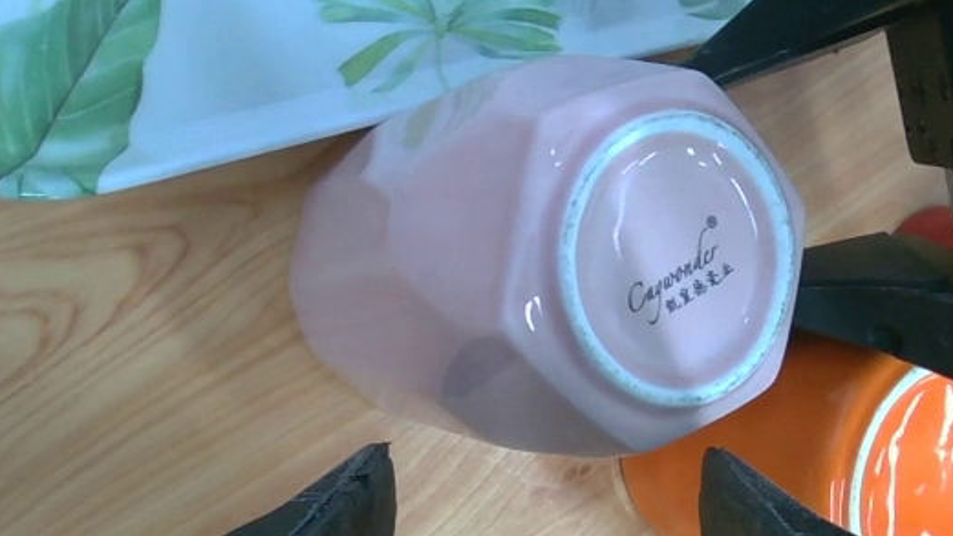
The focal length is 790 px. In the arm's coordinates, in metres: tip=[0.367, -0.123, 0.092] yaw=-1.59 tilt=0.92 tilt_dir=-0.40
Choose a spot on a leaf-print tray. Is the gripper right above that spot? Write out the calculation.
Leaf-print tray: at (128, 35)
Spot straight below the gripper: (414, 417)
Error right in the picture ≈ -0.071 m
Error up in the picture ≈ 0.092 m
Picture right, in the arm's axes = (cos(yaw), sin(yaw)) = (cos(-1.59), sin(-1.59)) = (-0.019, -1.000)
Picture up, in the arm's axes = (-sin(yaw), cos(yaw)) = (1.000, -0.019)
Move = error right * picture right + error up * picture up = -0.071 * (-0.019, -1.000) + 0.092 * (1.000, -0.019) = (0.093, 0.069) m
Target = tip + move = (0.367, -0.123) + (0.093, 0.069) = (0.460, -0.054) m
Distance to move = sqrt(0.093^2 + 0.069^2) = 0.116 m
Lined up (within 0.02 m)? 0.116 >= 0.02, so no
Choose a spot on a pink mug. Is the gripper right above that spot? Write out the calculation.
Pink mug: at (549, 257)
Spot straight below the gripper: (414, 417)
Error right in the picture ≈ -0.016 m, ignoring height (the point only appears right of the landing spot because of the viewpoint)
Error up in the picture ≈ 0.036 m
Picture right, in the arm's axes = (cos(yaw), sin(yaw)) = (cos(-1.59), sin(-1.59)) = (-0.019, -1.000)
Picture up, in the arm's axes = (-sin(yaw), cos(yaw)) = (1.000, -0.019)
Move = error right * picture right + error up * picture up = -0.016 * (-0.019, -1.000) + 0.036 * (1.000, -0.019) = (0.036, 0.015) m
Target = tip + move = (0.367, -0.123) + (0.036, 0.015) = (0.403, -0.108) m
Distance to move = sqrt(0.036^2 + 0.015^2) = 0.039 m
Lined up (within 0.02 m)? 0.039 >= 0.02, so no
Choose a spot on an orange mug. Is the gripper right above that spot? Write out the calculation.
Orange mug: at (862, 458)
Spot straight below the gripper: (414, 417)
Error right in the picture ≈ 0.085 m
Error up in the picture ≈ -0.004 m
Picture right, in the arm's axes = (cos(yaw), sin(yaw)) = (cos(-1.59), sin(-1.59)) = (-0.019, -1.000)
Picture up, in the arm's axes = (-sin(yaw), cos(yaw)) = (1.000, -0.019)
Move = error right * picture right + error up * picture up = 0.085 * (-0.019, -1.000) + (-0.004) * (1.000, -0.019) = (-0.006, -0.085) m
Target = tip + move = (0.367, -0.123) + (-0.006, -0.085) = (0.361, -0.208) m
Distance to move = sqrt((-0.006)^2 + (-0.085)^2) = 0.085 m
Lined up (within 0.02 m)? 0.085 >= 0.02, so no
